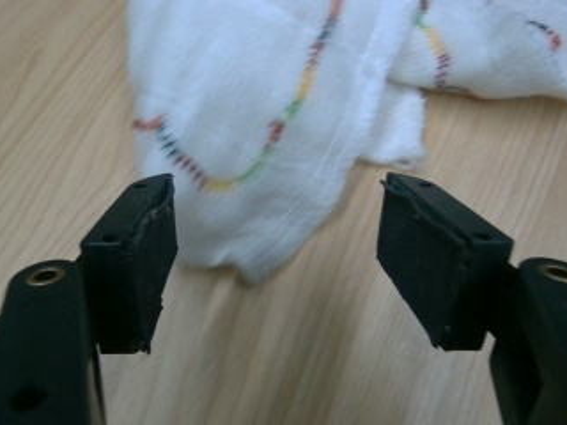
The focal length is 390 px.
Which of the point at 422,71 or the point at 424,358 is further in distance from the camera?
the point at 422,71

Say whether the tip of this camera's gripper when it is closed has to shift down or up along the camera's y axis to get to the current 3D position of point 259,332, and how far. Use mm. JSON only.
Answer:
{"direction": "down", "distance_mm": 43}

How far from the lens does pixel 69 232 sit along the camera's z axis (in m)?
0.136

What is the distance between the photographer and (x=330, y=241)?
136 millimetres

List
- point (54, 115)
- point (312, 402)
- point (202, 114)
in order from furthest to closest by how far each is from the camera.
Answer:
1. point (54, 115)
2. point (202, 114)
3. point (312, 402)

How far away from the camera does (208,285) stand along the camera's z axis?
0.421 feet

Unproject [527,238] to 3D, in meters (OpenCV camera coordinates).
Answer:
(0.083, 0.009, 0.138)

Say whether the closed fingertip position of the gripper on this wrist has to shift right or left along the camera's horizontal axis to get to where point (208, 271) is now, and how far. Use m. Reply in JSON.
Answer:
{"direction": "left", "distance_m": 0.022}

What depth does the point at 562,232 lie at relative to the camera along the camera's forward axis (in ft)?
0.455

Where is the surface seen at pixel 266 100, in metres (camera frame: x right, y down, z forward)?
(-0.006, -0.041, 0.139)

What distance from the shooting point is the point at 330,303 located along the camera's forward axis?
0.416 ft

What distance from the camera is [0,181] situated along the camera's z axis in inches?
5.69

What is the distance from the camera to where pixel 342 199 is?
143mm

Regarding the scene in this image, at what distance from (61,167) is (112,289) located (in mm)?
101

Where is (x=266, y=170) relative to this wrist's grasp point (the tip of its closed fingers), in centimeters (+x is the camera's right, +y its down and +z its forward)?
(-0.2, -1.0, 2.8)

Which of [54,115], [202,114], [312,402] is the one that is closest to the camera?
[312,402]

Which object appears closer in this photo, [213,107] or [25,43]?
[213,107]

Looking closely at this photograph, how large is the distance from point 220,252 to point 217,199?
1.9cm

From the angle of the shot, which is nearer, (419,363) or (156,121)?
(419,363)

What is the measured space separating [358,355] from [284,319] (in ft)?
0.082

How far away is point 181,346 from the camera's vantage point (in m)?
0.120

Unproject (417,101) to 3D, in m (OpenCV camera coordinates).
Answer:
(0.053, -0.044, 0.158)

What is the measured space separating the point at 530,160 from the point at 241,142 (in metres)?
0.108

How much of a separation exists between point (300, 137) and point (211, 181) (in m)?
0.035

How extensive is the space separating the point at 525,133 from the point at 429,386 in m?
0.104

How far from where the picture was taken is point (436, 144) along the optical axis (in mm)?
153

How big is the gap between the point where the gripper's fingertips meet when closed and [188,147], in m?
0.045
